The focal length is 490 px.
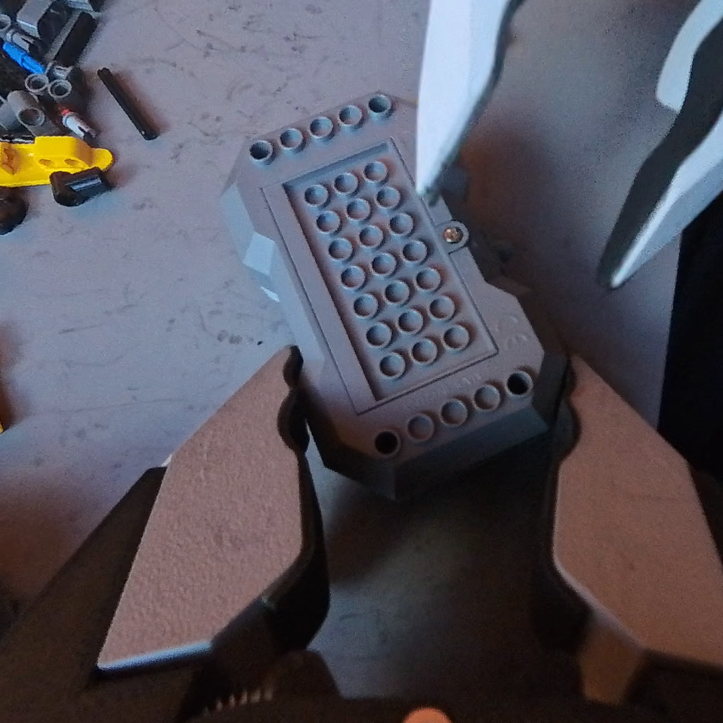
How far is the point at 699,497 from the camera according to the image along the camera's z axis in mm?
74

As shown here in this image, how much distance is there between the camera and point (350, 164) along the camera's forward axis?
0.133 metres

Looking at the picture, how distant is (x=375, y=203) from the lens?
0.128 metres

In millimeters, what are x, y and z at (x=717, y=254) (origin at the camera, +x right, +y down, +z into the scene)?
(162, -48, 202)

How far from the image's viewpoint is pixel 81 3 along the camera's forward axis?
7.95 inches

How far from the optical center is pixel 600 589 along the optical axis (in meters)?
0.062

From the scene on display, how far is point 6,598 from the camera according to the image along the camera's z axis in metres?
0.144

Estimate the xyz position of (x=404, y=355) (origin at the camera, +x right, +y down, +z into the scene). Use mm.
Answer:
(12, -1, 115)

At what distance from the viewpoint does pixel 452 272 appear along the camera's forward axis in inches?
4.67

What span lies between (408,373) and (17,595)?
12.5 cm

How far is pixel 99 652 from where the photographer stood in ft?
0.211

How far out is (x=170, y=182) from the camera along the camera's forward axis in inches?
7.16

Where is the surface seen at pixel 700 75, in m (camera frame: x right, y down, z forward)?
(0.071, -0.059, 0.096)
